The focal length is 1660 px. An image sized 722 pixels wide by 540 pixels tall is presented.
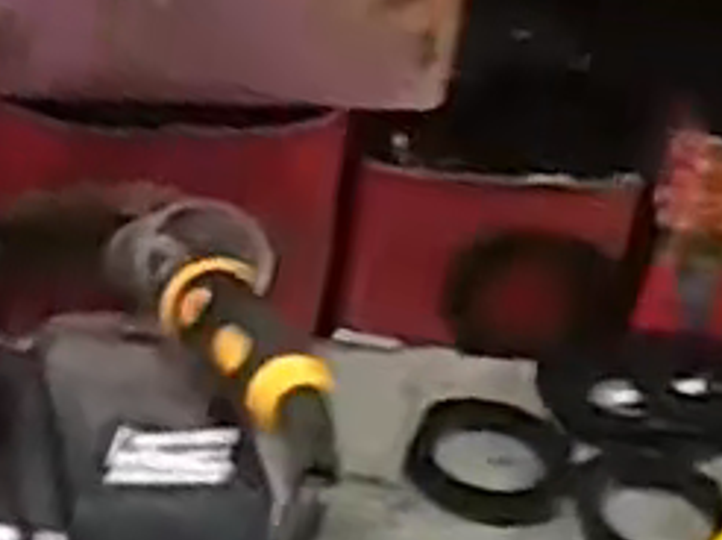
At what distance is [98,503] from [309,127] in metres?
0.140

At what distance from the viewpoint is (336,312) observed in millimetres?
571

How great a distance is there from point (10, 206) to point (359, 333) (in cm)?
13.1

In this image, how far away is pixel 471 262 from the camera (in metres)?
0.584

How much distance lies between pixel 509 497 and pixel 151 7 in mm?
186

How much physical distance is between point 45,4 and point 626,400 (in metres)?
0.234

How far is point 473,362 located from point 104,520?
0.501 feet

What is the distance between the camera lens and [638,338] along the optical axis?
59.6 centimetres

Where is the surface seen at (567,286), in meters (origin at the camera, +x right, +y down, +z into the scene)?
(0.072, 0.006, 0.591)

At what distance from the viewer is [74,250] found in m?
0.533

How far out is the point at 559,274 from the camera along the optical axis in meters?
0.589

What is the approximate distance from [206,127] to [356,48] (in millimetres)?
53

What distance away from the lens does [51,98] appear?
50.3 centimetres

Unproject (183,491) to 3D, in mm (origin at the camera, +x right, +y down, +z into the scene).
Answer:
(-52, 65, 484)

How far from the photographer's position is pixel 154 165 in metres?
0.527

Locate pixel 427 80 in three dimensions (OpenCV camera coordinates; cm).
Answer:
(2.0, -5.9, 53.3)

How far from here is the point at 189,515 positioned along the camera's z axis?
0.479 metres

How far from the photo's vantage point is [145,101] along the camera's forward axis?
1.684 feet
